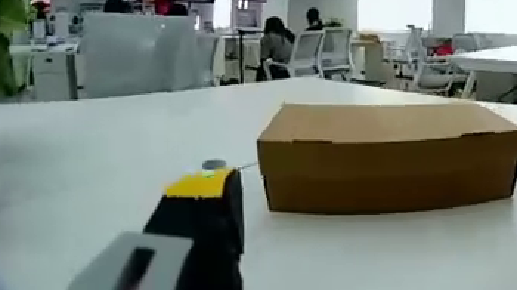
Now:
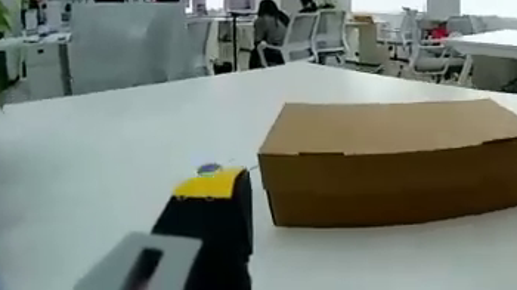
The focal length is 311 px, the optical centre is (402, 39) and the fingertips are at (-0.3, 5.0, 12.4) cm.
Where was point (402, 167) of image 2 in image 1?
[386, 156]
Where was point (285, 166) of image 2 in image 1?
[281, 153]
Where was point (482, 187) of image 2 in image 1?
[464, 178]
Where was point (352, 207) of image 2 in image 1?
[341, 194]
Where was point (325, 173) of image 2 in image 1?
[317, 161]
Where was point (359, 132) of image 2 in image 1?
[350, 126]
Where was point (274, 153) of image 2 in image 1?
[270, 140]
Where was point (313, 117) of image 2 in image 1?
[309, 114]
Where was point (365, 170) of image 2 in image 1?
[354, 159]
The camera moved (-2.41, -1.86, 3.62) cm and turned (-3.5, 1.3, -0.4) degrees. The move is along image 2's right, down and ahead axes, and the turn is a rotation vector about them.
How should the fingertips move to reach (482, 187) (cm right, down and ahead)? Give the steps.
Same point in image 1: (464, 178)
Lens distortion: too large to triangulate
Estimated depth ≈ 29.5 cm
Right of the camera ≈ 8.4 cm
Down from the camera ≈ 15.6 cm
From the fingertips = (right, down, depth) - fingertips = (8.4, 15.6, 29.5) - (-0.3, 5.0, 12.4) = (8.7, 10.6, 17.1) cm
Between the fingers? no
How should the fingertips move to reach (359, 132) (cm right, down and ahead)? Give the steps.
Same point in image 1: (350, 126)
Lens distortion: small
With the camera's turn undone = (350, 126) rotated by (3.5, -1.3, 0.4) degrees = (343, 106)
Parallax in y = 106 - 132 = -26 px
Pixels from centre = 106 - 39 = 67 px
Depth = (focal length · move down - pixels from centre · move ahead) / parallax = (311 · (-1.86) - 67 · 3.62) / (-26) = (-578.46 - 242.54) / (-26) = -821 / (-26) = 31.6 cm
Right of the camera ≈ -4.5 cm
Down from the camera ≈ 9.8 cm
From the fingertips = (right, down, depth) - fingertips = (-4.5, 9.8, 31.6) - (-0.3, 5.0, 12.4) = (-4.2, 4.8, 19.2) cm
Between the fingers? no
